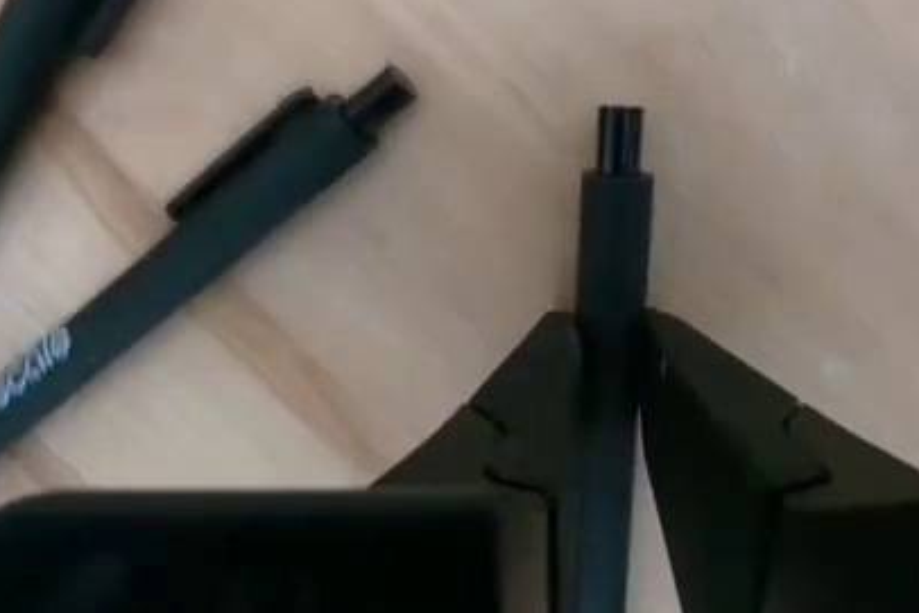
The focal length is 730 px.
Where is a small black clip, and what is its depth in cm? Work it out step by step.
Pixel: (299, 100)
Opposite edges: (167, 214), (313, 92)
Size in the image = sqrt((313 - 167)^2 + (214 - 92)^2) = 190 px
True size ≈ 2.3 cm
Depth = focal length * true size / size in the image = 730 * 2.3 / 190 = 8.8 cm
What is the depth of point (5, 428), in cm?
9.3
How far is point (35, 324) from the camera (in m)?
0.093
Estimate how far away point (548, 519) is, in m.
0.060
